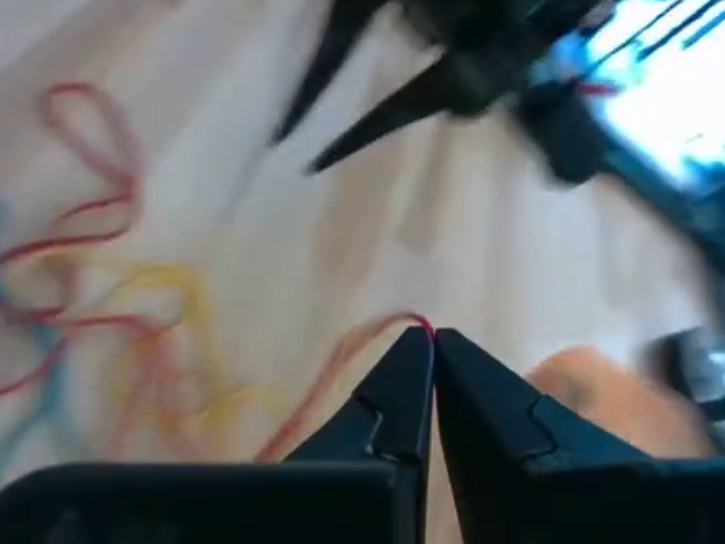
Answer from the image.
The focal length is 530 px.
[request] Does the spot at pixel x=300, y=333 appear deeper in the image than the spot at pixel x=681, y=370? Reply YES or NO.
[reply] NO.
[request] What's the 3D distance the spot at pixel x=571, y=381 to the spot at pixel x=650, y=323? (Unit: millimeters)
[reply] 262 mm.
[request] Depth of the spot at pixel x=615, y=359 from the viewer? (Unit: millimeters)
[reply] 437 mm.
